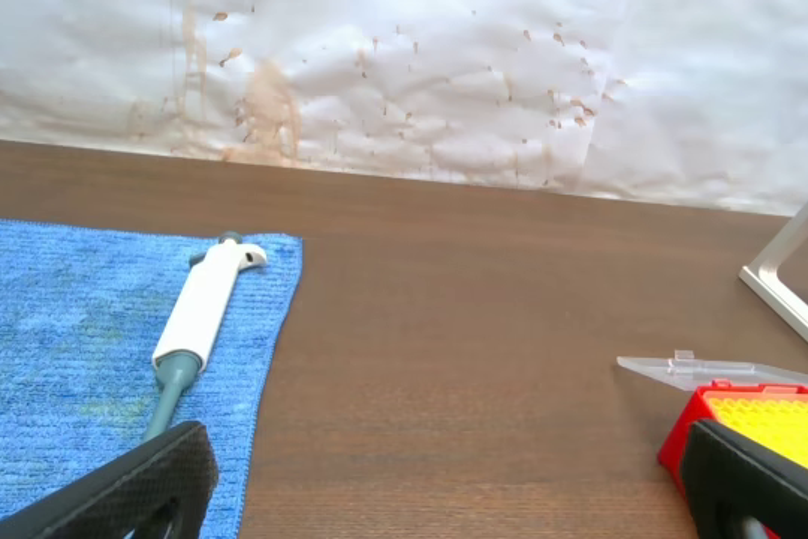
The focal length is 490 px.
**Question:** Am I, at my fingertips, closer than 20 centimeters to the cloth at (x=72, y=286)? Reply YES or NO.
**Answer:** NO

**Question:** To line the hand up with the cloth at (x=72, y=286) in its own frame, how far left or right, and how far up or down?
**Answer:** left by 28.5 centimeters, then down by 9.6 centimeters

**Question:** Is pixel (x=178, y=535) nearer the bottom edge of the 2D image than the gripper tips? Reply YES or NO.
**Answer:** YES

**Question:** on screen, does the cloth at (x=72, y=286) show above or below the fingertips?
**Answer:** above

